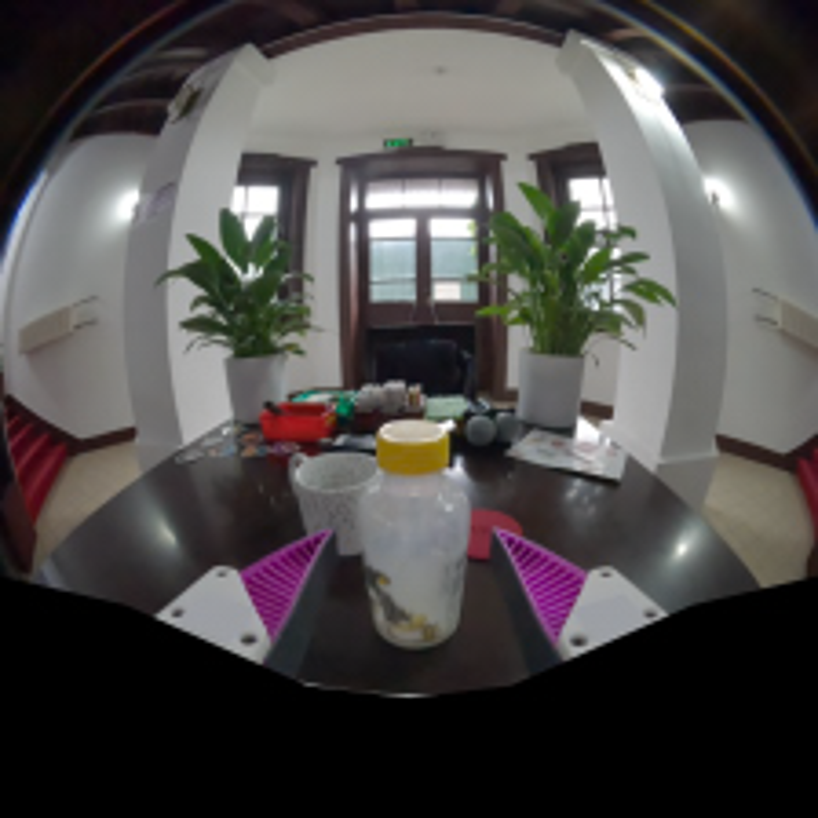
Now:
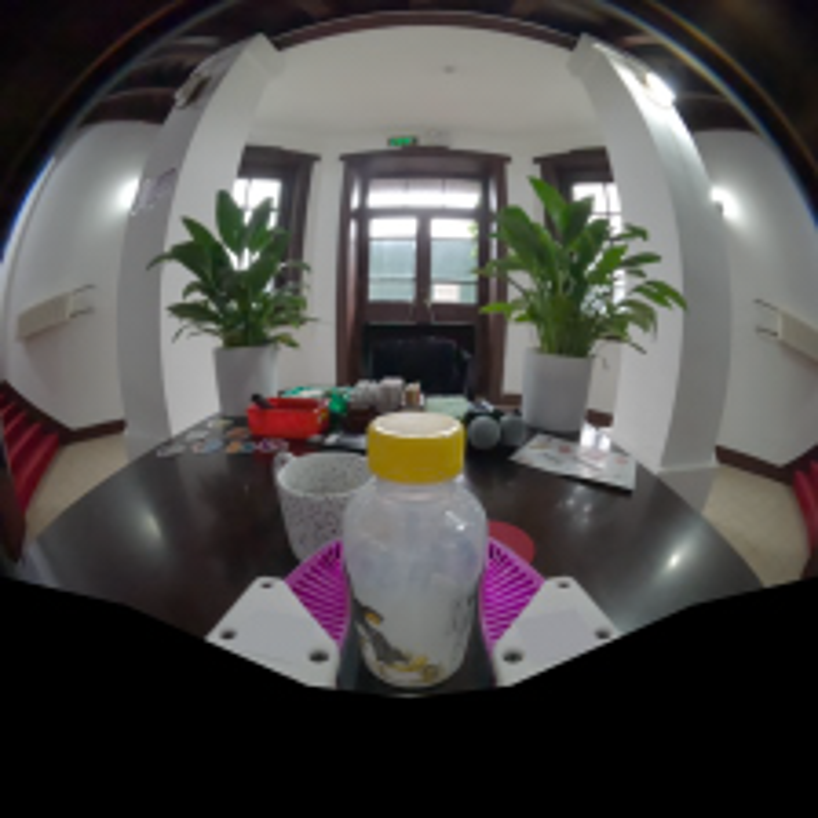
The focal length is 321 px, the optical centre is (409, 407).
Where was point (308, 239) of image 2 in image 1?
[309, 243]
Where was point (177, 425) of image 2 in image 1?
[189, 432]
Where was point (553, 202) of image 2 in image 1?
[542, 206]
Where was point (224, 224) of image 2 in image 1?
[228, 240]
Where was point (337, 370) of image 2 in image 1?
[342, 373]
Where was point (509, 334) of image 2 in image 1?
[509, 332]
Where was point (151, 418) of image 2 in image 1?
[162, 426]
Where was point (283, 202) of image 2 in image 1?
[282, 208]
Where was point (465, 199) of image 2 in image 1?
[462, 197]
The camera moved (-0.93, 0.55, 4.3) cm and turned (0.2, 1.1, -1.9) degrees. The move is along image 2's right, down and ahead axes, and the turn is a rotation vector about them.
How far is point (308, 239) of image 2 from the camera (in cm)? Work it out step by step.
Same point in image 1: (309, 243)
Lens distortion: too large to triangulate
Depth ~ 308.5 cm
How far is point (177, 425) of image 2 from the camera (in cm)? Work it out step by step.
Same point in image 1: (189, 432)
Lens distortion: too large to triangulate
Depth ~ 113.4 cm
